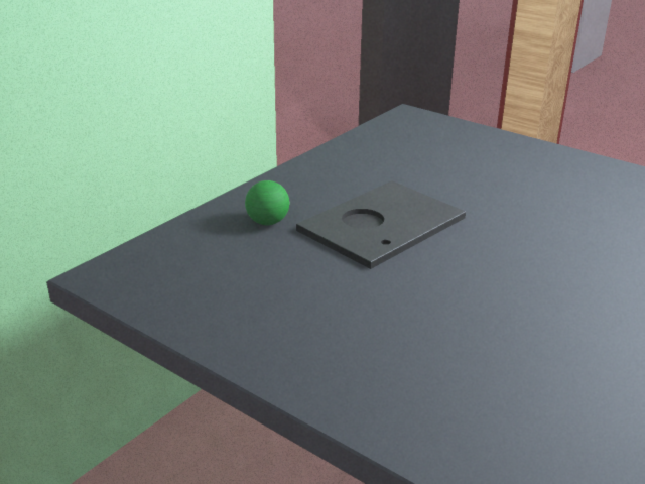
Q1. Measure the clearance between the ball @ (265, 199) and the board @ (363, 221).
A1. ~0.7 in

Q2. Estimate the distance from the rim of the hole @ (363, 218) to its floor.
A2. ~0.3 in

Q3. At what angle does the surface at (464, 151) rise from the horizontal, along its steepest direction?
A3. ~0 degrees

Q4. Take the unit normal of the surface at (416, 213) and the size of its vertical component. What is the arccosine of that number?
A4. ~0 degrees

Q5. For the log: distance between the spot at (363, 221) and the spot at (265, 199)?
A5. ~5.0 in

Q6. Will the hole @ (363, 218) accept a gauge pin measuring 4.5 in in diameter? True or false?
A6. false

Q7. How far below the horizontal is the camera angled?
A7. ~30 degrees

